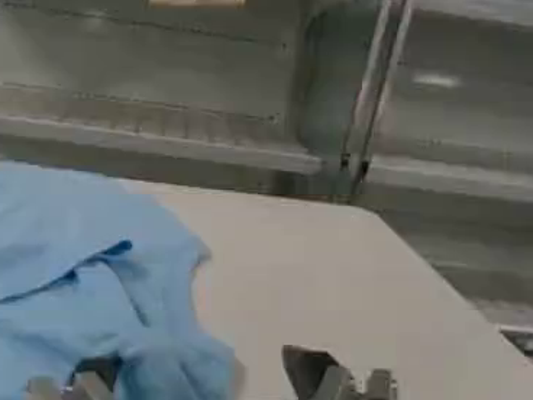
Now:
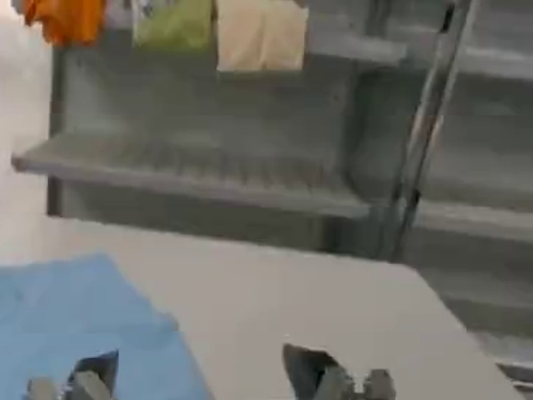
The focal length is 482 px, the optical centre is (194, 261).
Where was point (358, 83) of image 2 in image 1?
[308, 27]
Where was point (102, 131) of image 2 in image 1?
[25, 82]
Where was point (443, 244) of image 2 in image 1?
[395, 203]
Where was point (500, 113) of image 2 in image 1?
[453, 63]
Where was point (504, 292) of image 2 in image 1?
[455, 252]
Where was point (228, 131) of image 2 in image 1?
[167, 82]
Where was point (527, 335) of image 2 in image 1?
[479, 295]
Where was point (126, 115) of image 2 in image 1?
[53, 63]
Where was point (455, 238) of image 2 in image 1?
[407, 197]
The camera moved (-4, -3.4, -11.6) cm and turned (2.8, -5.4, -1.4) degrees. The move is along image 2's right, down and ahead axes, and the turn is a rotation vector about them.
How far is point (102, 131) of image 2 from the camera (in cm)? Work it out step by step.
In image 1: (25, 82)
Lens distortion: small
With the camera's turn undone = (25, 82) rotated by (-2.8, 5.4, 1.4) degrees = (81, 109)
Shift in y = 109 − 131 = -22 px
Pixels from centre = 109 − 261 = -152 px
Depth = (focal length × move down − pixels from centre × move ahead) / shift = (482 × (-3.4) − (-152) × (-11.6)) / (-22) = (-1638.8 − 1763.2) / (-22) = -3402 / (-22) = 154.6 cm
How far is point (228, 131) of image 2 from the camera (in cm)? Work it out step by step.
In image 1: (167, 82)
Lens distortion: small
With the camera's turn undone = (167, 82) rotated by (-2.8, 5.4, 1.4) degrees = (217, 108)
Shift in y = 108 − 131 = -23 px
Pixels from centre = 108 − 261 = -153 px
Depth = (focal length × move down − pixels from centre × move ahead) / shift = (482 × (-3.4) − (-153) × (-11.6)) / (-23) = (-1638.8 − 1774.8) / (-23) = -3413.6 / (-23) = 148.4 cm
